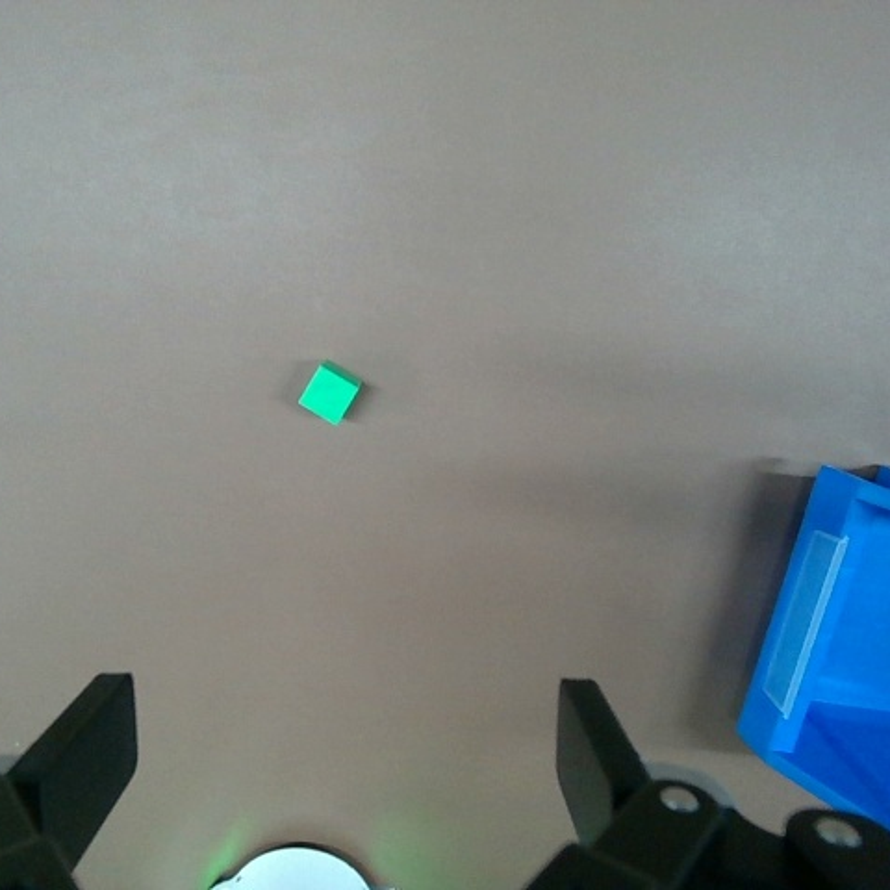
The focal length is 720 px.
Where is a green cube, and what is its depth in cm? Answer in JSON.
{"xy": [332, 390], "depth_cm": 55.8}
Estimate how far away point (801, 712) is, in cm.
57.1
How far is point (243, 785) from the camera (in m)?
0.683
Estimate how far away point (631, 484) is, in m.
0.592
